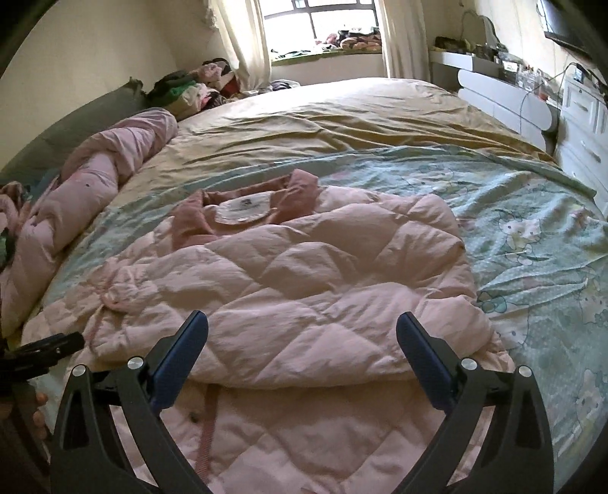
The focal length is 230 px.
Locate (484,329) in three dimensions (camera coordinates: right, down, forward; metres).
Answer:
(0.150, 0.066, 0.140)

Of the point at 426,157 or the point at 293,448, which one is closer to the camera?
the point at 293,448

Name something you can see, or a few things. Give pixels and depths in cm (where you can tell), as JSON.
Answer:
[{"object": "rolled pink quilt", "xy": [99, 179]}, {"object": "tan cover", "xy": [342, 118], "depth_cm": 59.5}, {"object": "green cartoon-print sheet", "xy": [532, 228]}]

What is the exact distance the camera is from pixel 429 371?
0.241ft

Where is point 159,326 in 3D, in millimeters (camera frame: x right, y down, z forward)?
(-140, 76, 189)

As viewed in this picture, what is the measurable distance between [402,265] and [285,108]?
897 millimetres

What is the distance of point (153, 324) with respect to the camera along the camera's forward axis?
194mm

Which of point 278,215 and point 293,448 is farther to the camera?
point 278,215

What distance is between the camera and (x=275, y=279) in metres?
0.22

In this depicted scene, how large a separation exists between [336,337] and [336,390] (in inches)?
1.72

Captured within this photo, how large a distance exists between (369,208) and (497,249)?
18.1 centimetres

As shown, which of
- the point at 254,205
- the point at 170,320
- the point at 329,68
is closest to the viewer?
the point at 170,320

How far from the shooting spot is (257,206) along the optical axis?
35.0cm

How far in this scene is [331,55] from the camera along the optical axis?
6.134 ft

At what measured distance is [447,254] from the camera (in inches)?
7.37

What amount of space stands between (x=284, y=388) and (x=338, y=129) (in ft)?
1.89

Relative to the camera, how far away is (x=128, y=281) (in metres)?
0.26

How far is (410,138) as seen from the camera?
0.44m
